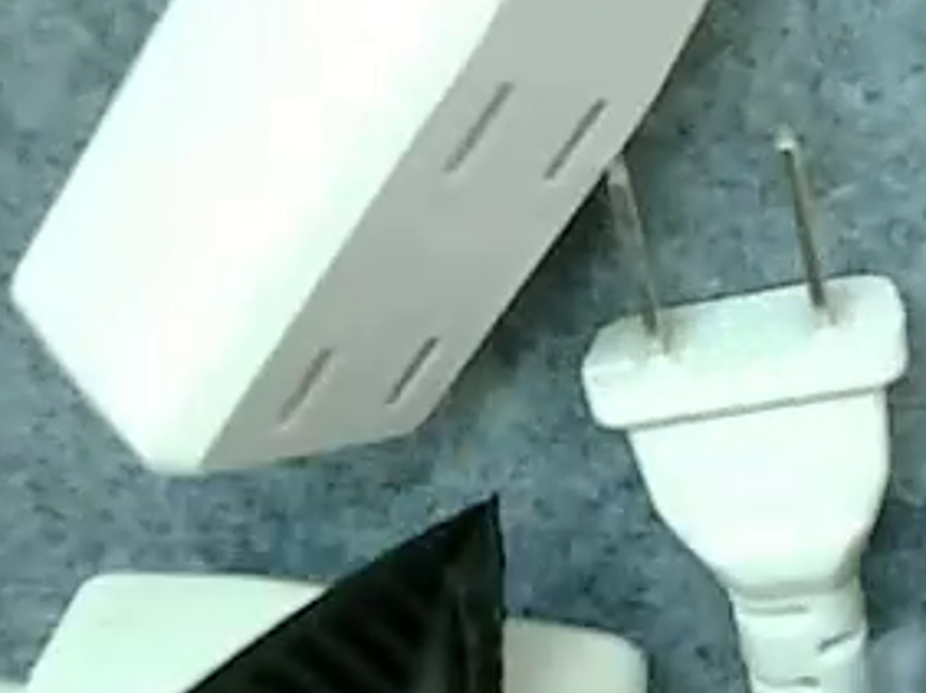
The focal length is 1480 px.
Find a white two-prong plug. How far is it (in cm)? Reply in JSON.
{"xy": [750, 408], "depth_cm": 11.9}
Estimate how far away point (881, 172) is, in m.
0.12
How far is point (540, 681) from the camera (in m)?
0.13
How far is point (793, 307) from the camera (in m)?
0.12
